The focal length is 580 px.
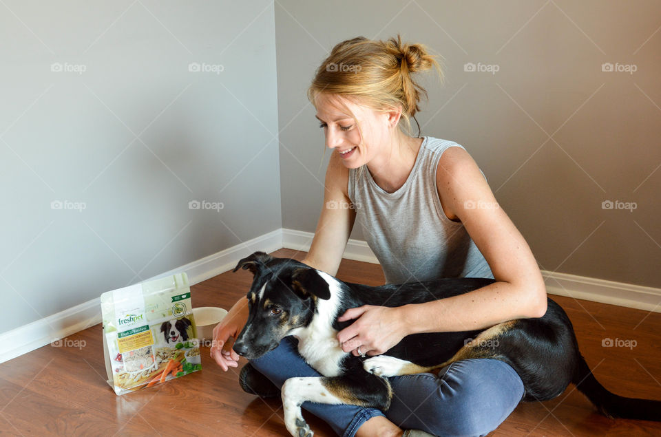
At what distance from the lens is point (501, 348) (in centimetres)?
150

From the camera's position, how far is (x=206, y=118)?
2.81 metres

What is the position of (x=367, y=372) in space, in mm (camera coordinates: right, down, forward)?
(95, 399, 1507)

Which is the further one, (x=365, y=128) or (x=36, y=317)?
(x=36, y=317)

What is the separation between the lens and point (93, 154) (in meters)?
2.32

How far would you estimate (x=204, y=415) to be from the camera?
176 centimetres

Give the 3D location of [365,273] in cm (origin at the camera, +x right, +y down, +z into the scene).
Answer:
(18, 28, 295)

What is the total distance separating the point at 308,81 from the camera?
123 inches

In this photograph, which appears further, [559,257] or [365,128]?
[559,257]

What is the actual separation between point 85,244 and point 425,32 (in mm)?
1786

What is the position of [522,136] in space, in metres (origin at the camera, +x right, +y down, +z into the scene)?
(0.86, -0.37, 2.61)

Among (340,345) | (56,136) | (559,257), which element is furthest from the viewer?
(559,257)

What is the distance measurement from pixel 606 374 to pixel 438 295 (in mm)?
823

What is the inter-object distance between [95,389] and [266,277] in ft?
2.70

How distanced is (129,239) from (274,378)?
1173 millimetres

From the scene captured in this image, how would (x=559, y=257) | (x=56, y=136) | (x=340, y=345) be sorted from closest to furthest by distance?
1. (x=340, y=345)
2. (x=56, y=136)
3. (x=559, y=257)

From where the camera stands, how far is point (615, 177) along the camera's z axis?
8.13ft

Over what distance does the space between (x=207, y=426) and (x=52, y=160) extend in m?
1.18

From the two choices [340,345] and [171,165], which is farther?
[171,165]

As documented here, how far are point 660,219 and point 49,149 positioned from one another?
2.45 meters

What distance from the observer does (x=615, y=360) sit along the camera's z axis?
6.75 ft

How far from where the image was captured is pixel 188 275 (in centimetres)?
281

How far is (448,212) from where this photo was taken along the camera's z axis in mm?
1652
